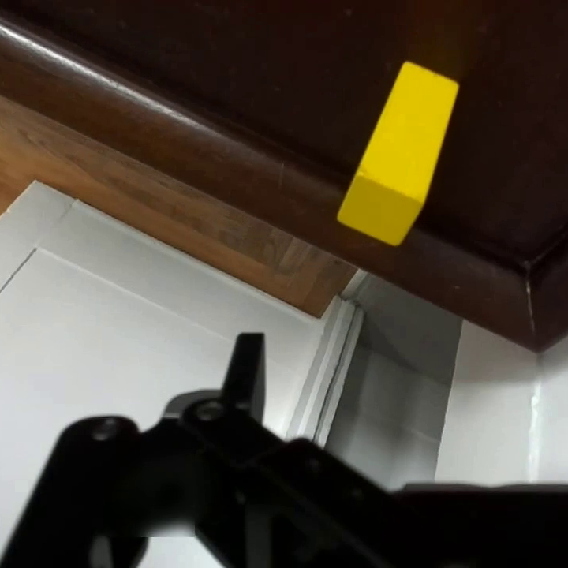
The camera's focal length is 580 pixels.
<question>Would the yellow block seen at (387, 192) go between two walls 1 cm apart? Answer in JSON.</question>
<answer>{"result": false}</answer>
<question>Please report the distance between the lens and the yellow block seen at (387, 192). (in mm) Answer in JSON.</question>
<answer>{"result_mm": 207}</answer>
